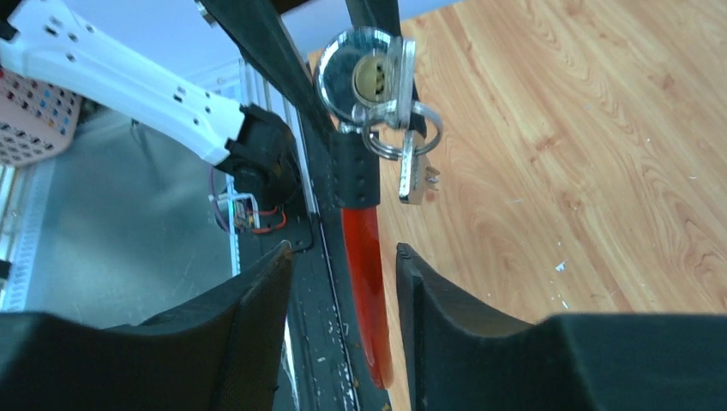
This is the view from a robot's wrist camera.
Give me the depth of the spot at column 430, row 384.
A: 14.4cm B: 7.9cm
B
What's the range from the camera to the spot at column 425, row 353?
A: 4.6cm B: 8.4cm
B
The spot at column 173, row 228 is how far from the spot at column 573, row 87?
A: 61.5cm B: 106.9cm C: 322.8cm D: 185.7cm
A
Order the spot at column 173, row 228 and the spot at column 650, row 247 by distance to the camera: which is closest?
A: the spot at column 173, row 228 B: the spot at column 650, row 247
B
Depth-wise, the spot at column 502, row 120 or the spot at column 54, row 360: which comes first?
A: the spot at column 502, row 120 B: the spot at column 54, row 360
B
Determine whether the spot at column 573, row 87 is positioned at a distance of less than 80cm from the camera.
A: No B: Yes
B
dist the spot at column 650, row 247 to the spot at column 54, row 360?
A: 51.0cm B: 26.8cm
A
